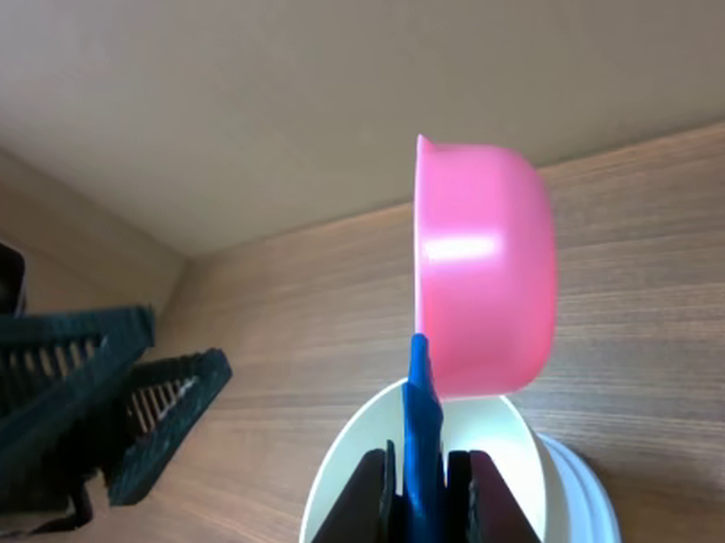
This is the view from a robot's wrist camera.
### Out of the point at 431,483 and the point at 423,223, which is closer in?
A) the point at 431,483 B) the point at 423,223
A) the point at 431,483

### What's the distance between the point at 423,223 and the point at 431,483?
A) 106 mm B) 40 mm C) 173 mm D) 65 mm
D) 65 mm

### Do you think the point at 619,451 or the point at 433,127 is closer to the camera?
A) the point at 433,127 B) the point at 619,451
B) the point at 619,451

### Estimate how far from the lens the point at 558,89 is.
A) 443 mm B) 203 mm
A) 443 mm

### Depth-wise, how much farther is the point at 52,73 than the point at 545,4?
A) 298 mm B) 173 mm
A) 298 mm

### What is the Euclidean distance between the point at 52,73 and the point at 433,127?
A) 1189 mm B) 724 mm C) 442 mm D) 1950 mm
C) 442 mm

